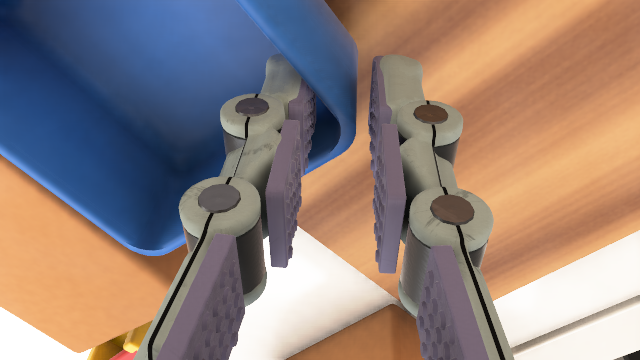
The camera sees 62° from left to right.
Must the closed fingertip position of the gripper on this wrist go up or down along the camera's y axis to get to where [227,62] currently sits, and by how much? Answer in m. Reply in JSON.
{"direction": "up", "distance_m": 0.025}

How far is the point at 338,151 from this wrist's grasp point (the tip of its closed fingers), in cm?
0.8

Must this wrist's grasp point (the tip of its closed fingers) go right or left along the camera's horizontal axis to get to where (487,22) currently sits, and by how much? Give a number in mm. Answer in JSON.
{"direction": "right", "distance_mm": 50}

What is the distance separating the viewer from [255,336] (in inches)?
12.57

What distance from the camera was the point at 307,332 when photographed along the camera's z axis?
0.313m

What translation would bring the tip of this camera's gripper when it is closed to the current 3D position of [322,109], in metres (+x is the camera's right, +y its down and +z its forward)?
(-0.005, -0.007, 0.023)

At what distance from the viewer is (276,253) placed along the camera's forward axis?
111 mm

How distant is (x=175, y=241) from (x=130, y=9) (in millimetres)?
75

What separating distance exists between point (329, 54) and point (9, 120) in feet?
0.313

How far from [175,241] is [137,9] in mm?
75

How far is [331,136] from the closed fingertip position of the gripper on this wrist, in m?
0.008

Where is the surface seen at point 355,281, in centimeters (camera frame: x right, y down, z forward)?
(1.9, 5.4, 28.2)

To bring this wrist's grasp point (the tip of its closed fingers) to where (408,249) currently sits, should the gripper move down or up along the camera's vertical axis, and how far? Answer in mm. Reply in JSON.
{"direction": "down", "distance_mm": 28}

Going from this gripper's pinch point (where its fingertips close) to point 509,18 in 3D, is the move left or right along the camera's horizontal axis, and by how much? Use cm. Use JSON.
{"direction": "right", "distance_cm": 5.7}

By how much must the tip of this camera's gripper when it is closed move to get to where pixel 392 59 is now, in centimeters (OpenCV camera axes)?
(1.4, -1.7, 0.1)

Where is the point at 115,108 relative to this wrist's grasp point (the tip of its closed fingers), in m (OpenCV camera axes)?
(-0.079, -0.011, 0.052)

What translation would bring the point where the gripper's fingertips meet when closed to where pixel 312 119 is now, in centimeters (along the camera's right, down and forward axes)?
(-0.8, -0.2, 0.6)

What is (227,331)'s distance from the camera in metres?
0.094

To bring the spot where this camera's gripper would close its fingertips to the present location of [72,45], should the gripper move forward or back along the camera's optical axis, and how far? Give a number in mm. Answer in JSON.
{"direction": "forward", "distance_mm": 40}

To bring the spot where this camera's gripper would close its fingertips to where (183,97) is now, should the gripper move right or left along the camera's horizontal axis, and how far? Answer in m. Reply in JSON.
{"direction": "left", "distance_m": 0.054}
